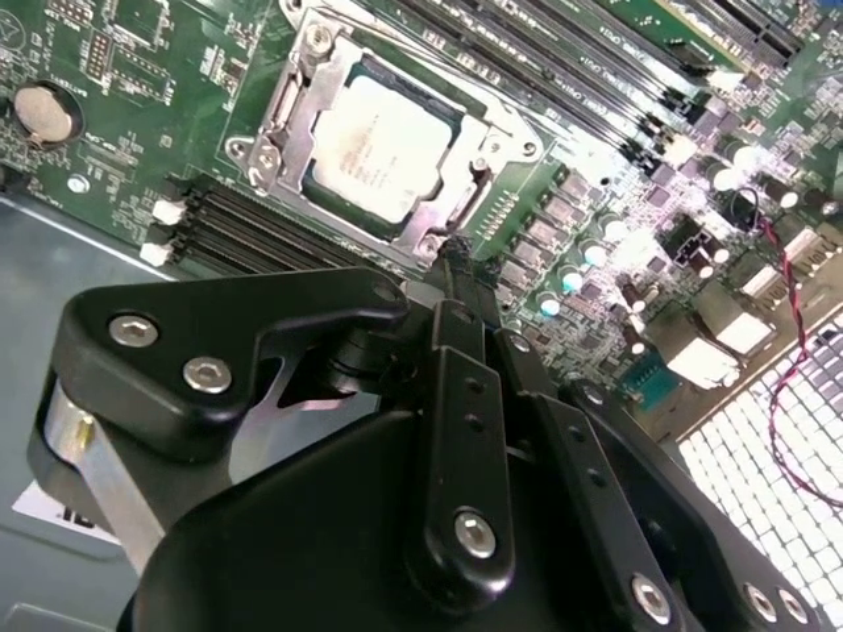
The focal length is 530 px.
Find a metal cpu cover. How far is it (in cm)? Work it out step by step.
Pixel: (356, 131)
Edge pixels: (275, 91), (483, 199)
Span in pixels = √((483 - 275)² + (199 - 91)²) = 234 px
Actual span ≈ 8.3 cm
Depth = focal length × actual span / span in pixels = 530 × 8.3 / 234 = 18.8 cm
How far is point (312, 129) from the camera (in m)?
0.19
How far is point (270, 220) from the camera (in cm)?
21.1
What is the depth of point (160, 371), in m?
0.07
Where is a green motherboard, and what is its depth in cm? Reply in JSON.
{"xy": [603, 141], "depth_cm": 18.8}
